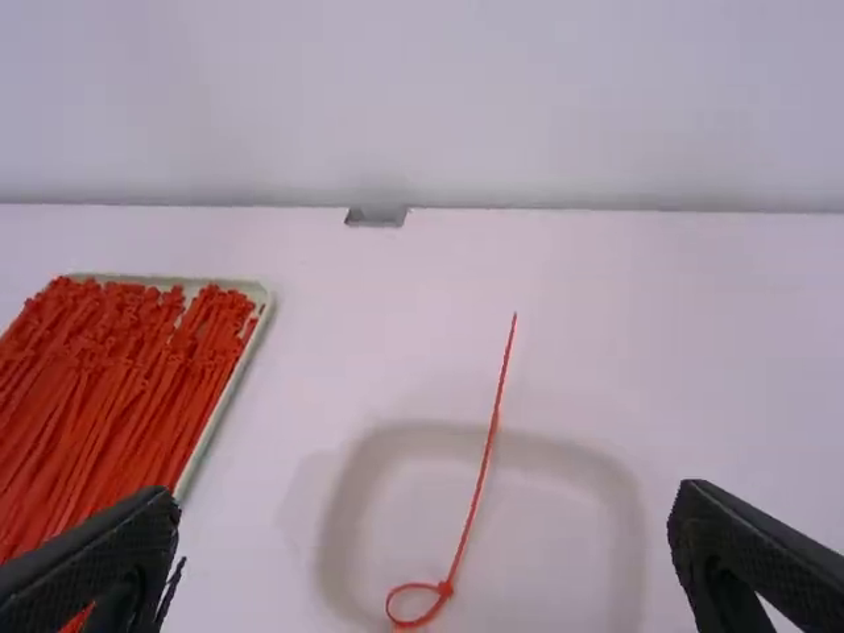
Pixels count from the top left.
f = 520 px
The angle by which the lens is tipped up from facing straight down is 42°.
